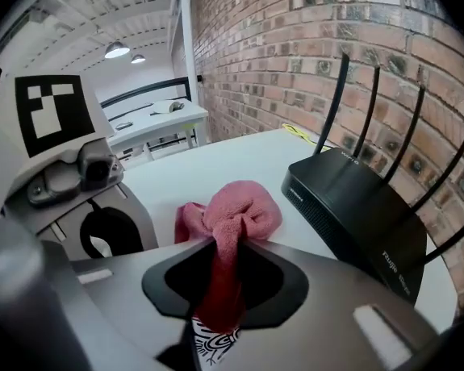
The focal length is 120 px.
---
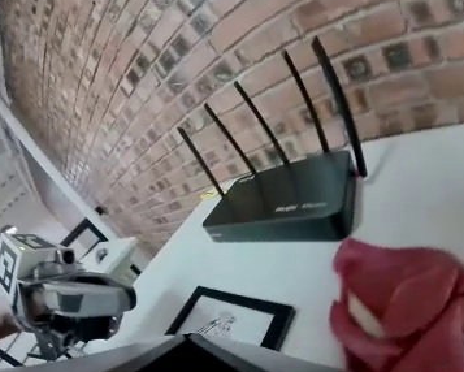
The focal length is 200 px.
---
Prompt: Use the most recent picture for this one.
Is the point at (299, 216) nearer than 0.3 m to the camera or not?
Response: yep

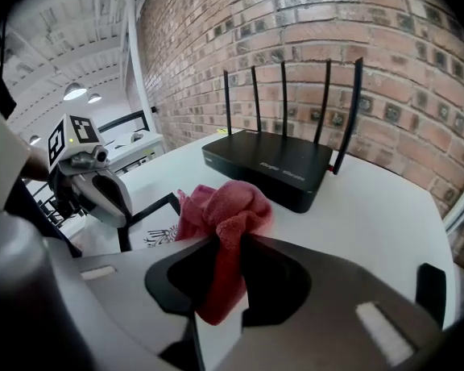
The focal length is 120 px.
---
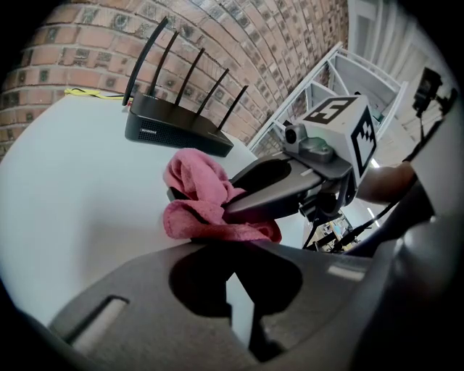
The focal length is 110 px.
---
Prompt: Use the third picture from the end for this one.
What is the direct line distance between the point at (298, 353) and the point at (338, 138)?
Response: 0.43 m

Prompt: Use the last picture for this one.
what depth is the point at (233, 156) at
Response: 0.37 m

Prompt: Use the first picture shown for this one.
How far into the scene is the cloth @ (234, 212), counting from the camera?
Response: 0.11 m

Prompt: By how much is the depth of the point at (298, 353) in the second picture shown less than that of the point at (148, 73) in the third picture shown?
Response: 0.80 m

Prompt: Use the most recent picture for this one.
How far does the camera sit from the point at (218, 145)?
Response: 0.26 m

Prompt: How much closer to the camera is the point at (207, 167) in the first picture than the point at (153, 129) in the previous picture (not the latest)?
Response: 0.98 m

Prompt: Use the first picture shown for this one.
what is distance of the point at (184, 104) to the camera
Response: 0.70 m

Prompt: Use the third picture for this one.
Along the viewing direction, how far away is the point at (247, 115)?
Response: 0.45 m

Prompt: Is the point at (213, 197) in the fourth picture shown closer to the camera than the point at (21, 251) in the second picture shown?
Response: yep

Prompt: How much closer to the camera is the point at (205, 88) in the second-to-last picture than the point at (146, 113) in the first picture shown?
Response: 0.12 m

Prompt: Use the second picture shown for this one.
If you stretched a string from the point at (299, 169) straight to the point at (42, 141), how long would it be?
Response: 2.05 m

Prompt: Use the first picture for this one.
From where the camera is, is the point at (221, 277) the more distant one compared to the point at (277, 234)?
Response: nope

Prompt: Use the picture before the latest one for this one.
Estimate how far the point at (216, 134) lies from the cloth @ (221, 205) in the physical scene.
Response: 0.46 m

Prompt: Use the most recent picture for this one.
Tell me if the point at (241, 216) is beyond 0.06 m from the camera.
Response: yep

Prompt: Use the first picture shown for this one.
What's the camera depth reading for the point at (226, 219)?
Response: 0.10 m

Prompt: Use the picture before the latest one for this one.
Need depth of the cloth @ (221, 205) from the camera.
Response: 0.11 m

